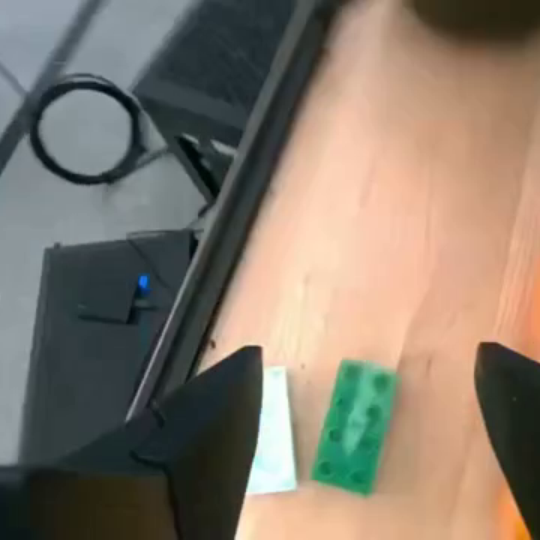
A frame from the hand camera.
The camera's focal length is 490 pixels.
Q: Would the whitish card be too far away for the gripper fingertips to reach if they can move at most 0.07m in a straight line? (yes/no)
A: Yes.
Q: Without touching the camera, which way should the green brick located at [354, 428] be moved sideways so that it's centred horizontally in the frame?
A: left
